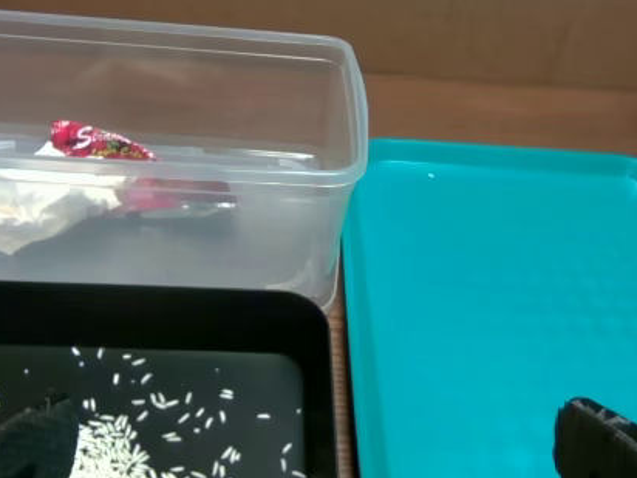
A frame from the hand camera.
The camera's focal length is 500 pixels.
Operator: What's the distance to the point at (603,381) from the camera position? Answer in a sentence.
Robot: It's roughly 28.2 cm from the lens.
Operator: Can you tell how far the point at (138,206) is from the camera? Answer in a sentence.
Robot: I'd say 25.1 cm.
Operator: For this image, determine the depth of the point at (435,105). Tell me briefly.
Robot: Looks like 53.8 cm.
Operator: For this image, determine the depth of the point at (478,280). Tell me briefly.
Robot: 33.5 cm.
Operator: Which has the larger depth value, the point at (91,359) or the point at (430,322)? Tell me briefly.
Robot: Farther: the point at (430,322)
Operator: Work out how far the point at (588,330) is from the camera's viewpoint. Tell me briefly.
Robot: Looks like 31.0 cm.
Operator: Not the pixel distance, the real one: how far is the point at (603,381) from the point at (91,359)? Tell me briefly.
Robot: Best guess: 28.2 cm.
